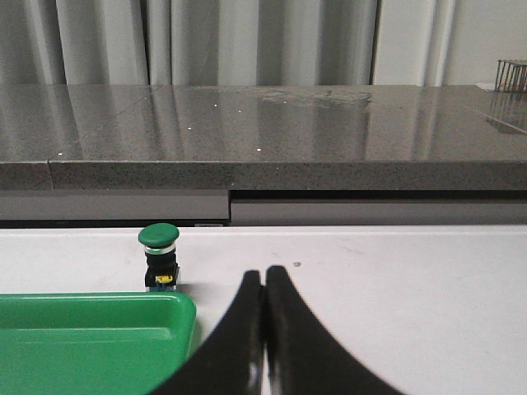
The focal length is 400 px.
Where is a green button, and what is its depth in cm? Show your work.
Pixel: (158, 234)
Endpoints: (138, 235), (178, 235)
Apparent size = 178 - 138 = 40 px
True size ≈ 3.7 cm
Depth = focal length * true size / apparent size = 400 * 3.7 / 40 = 37.0 cm
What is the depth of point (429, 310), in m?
0.411
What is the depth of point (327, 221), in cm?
57.5
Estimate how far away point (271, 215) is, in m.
0.569
